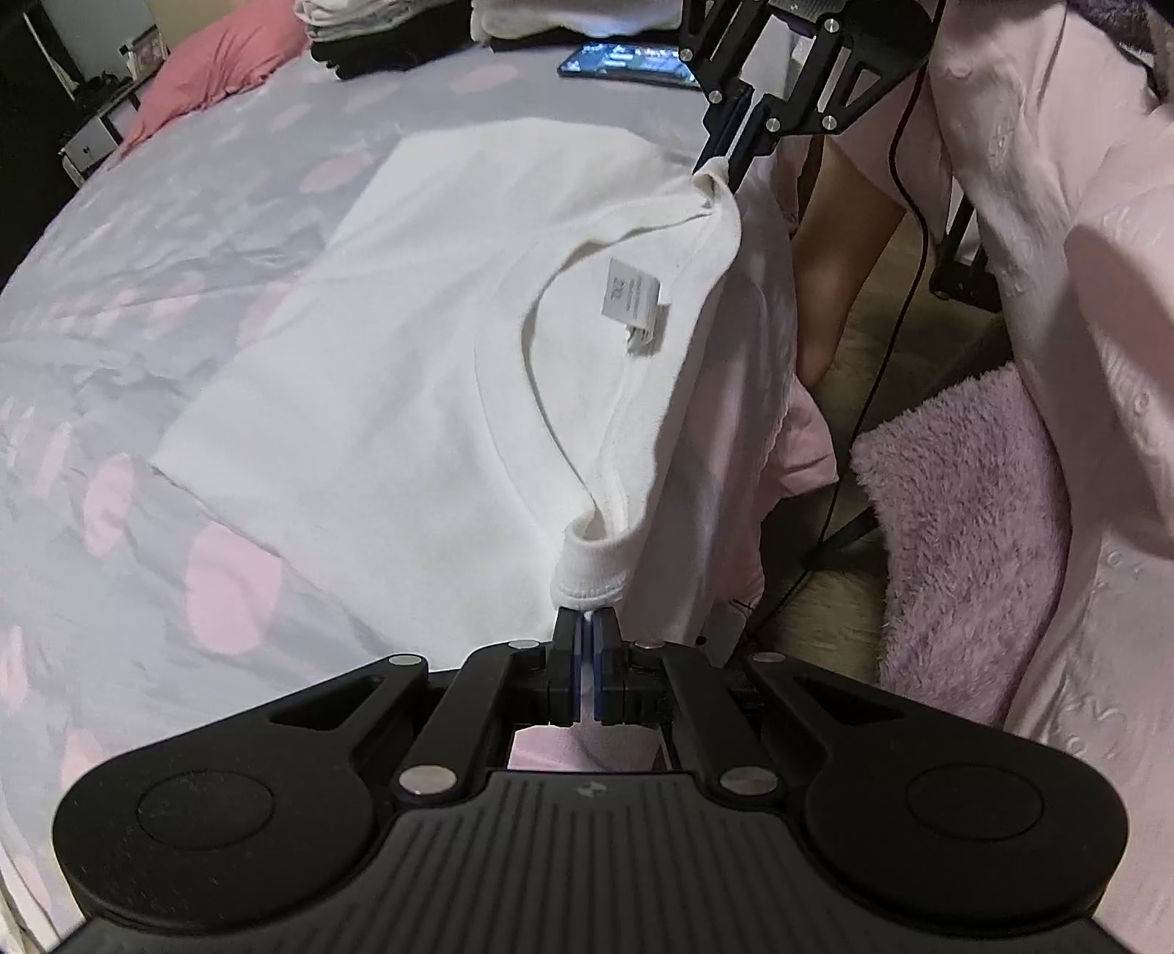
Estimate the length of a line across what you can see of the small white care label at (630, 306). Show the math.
True span ≈ 1.9 cm
Edges: (603, 302), (658, 311)
Apparent span = √((658 - 603)² + (311 - 302)²) = 56 px
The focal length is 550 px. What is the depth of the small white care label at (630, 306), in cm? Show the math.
Depth = focal length × true span / apparent span = 550 × 1.9 / 56 = 18.7 cm
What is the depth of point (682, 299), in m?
0.19
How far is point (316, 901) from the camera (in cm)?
3.7
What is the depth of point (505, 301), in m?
0.22
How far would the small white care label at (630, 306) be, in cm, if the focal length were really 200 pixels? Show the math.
Depth = focal length × true span / apparent span = 200 × 1.9 / 56 = 6.8 cm
